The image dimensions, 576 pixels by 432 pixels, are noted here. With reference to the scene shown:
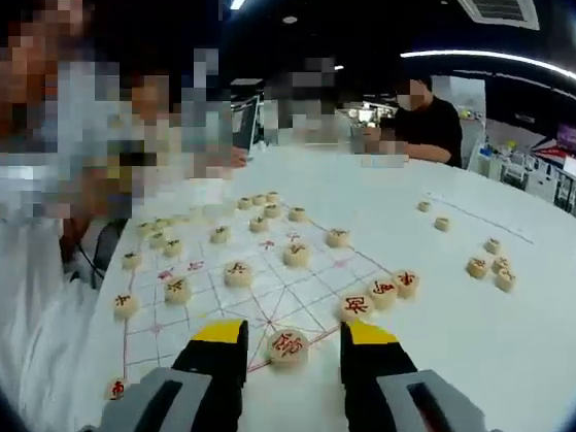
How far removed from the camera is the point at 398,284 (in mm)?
161

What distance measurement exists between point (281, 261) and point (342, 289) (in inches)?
2.82

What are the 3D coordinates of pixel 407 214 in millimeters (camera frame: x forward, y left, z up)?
(315, -193, 2)

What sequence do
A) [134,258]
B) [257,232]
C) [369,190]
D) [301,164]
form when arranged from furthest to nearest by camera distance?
[301,164], [369,190], [257,232], [134,258]

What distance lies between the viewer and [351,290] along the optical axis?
17.6 centimetres

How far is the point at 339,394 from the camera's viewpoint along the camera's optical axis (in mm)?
92

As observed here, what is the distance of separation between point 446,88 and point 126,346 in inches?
188.20

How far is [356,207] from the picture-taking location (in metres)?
0.35

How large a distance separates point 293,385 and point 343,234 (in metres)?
0.18

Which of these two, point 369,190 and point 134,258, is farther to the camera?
point 369,190

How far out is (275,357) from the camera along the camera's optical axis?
11.3cm

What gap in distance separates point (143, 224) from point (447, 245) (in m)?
0.45

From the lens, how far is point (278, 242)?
0.26 metres

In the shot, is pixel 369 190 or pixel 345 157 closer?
pixel 369 190

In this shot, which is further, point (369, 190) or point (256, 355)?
point (369, 190)

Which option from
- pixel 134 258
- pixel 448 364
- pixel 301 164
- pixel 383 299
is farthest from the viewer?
pixel 301 164

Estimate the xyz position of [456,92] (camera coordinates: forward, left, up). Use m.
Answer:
(2.560, -3.050, 2.285)

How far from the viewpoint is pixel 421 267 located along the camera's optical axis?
19.2cm

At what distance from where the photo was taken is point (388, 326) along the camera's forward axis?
135mm

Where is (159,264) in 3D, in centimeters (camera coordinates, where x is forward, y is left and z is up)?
(21.9, 15.2, -5.6)

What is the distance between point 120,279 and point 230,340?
0.20 meters

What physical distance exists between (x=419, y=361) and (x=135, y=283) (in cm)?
26.8

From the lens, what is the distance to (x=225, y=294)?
7.04 inches
